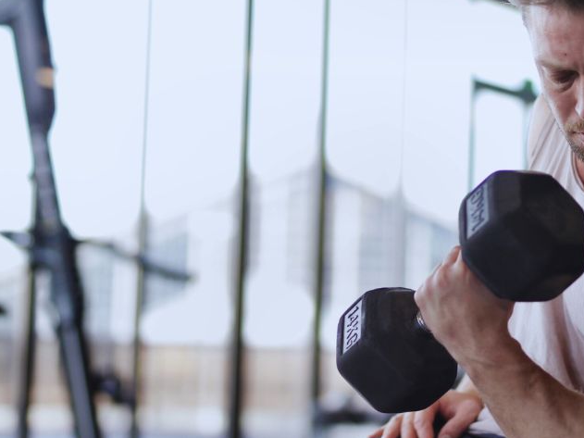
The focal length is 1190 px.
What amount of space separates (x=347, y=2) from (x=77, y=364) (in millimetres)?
3375

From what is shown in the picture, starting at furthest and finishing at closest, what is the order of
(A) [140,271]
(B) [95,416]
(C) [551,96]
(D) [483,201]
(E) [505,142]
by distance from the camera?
1. (E) [505,142]
2. (A) [140,271]
3. (B) [95,416]
4. (C) [551,96]
5. (D) [483,201]

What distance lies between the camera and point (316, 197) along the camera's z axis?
6.57 meters

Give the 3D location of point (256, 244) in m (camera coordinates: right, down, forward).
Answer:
(-0.19, 0.13, 6.40)

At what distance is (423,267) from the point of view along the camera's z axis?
23.7ft

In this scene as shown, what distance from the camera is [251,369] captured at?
6.33m

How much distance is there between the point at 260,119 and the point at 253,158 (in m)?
0.21

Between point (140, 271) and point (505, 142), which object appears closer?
point (140, 271)

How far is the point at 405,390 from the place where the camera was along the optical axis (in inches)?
54.7

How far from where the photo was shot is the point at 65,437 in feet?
24.1

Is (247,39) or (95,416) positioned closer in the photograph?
(95,416)

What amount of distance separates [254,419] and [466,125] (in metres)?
2.18

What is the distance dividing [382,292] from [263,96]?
190 inches

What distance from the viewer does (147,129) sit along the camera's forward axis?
5686mm

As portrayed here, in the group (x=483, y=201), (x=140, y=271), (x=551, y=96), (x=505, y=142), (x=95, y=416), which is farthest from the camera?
(x=505, y=142)

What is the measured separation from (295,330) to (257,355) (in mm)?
353

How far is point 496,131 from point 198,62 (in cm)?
213

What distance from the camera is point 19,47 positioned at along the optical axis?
12.2 feet

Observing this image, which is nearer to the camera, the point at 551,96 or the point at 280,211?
the point at 551,96

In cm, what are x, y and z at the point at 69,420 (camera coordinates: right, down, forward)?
(-81, 74, 438)

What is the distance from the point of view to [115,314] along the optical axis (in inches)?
232

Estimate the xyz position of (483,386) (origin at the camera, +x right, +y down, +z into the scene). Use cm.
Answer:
(20, 17, 124)

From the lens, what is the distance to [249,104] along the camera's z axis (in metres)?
6.12
